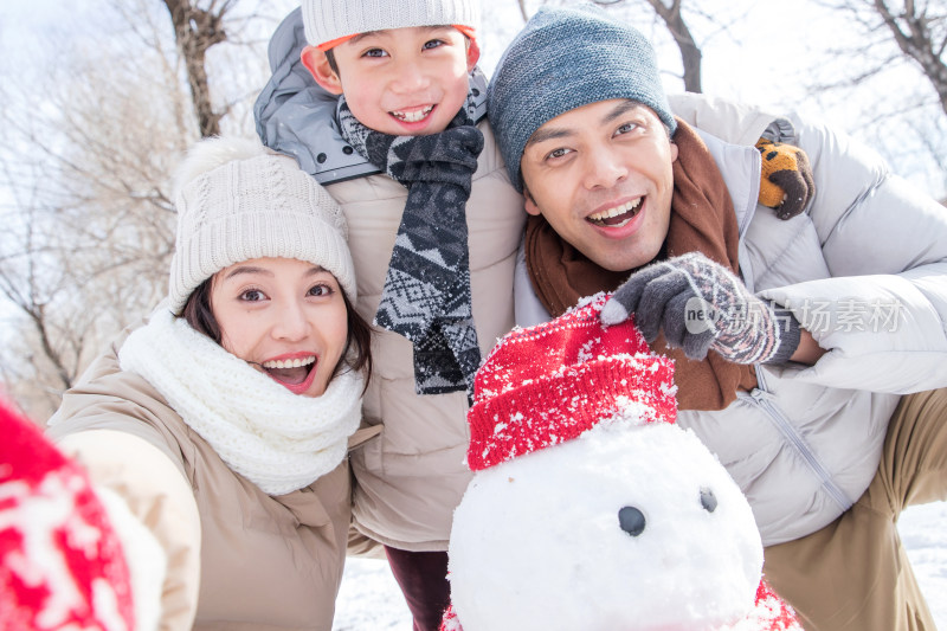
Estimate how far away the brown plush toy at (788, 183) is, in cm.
79.0
